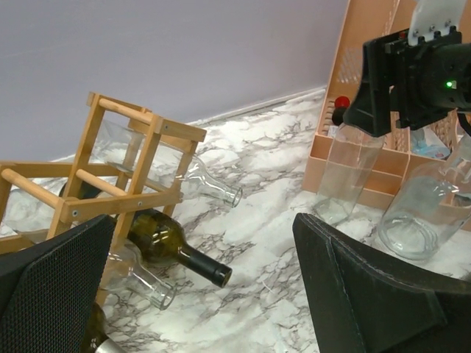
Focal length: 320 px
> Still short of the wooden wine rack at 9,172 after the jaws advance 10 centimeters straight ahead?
yes
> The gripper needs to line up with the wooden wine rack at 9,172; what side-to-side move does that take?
I'd say 22.4 centimeters left.
